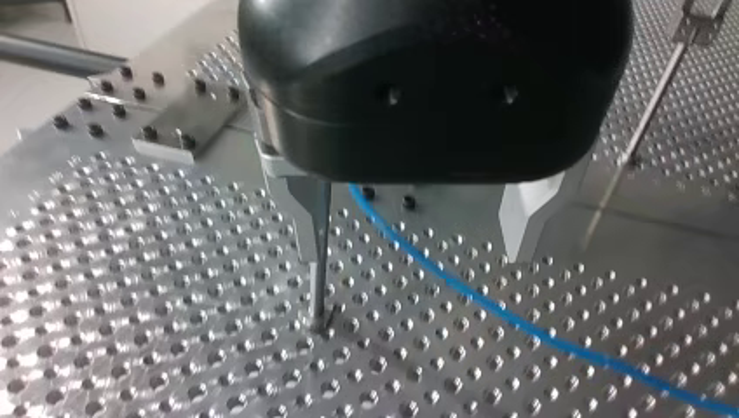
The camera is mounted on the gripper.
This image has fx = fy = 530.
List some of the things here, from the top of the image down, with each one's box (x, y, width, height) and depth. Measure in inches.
flat metal bracket: [671, 0, 61, 47], 14.5 in
thin metal rod: [582, 30, 115, 219], 17.5 in
thin metal rod: [0, 33, 125, 45], 21.4 in
flat metal bracket: [132, 84, 114, 80], 16.6 in
black bolt: [52, 115, 18, 14], 15.7 in
black bolt: [141, 125, 18, 16], 15.4 in
black bolt: [180, 134, 17, 16], 15.3 in
black bolt: [403, 195, 14, 16], 14.7 in

